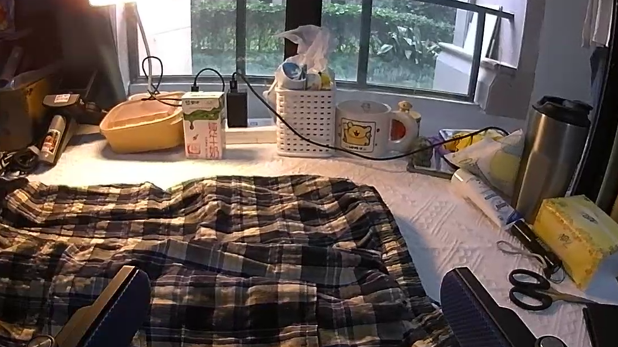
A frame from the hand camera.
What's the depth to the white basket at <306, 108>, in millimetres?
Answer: 558 millimetres
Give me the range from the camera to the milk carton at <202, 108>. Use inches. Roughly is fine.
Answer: 22 inches
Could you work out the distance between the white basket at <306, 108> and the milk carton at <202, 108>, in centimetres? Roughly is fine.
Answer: 17 centimetres
